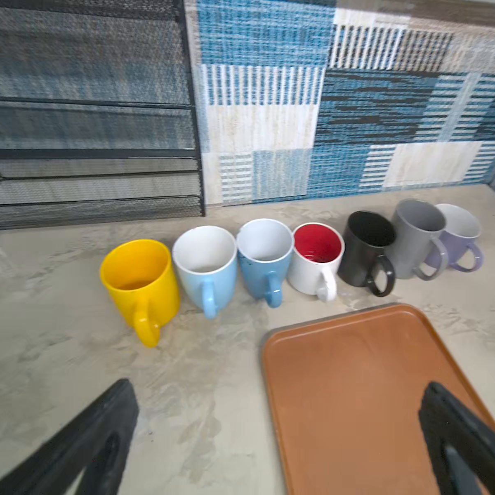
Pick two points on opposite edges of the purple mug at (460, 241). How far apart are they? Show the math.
True size ≈ 12.2 cm
Edge pixels: (457, 206), (464, 271)
Size in pixels = √((464 - 457)² + (271 - 206)²) = 65 px
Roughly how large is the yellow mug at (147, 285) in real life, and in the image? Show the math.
True size ≈ 11.5 cm
Edge pixels: (122, 244), (168, 321)
Size in pixels = √((168 - 122)² + (321 - 244)²) = 90 px
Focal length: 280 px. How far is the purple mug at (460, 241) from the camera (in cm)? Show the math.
Distance = focal length × true size / size in pixels = 280 × 12.2 / 65 = 52.6 cm
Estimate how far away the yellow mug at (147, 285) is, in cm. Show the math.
Distance = focal length × true size / size in pixels = 280 × 11.5 / 90 = 35.8 cm
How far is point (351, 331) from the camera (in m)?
0.423
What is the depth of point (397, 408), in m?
0.355
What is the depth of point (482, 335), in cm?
44.4
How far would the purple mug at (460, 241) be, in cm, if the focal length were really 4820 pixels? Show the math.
Distance = focal length × true size / size in pixels = 4820 × 12.2 / 65 = 904.7 cm
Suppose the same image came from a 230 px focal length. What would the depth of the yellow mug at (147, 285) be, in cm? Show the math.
Distance = focal length × true size / size in pixels = 230 × 11.5 / 90 = 29.4 cm
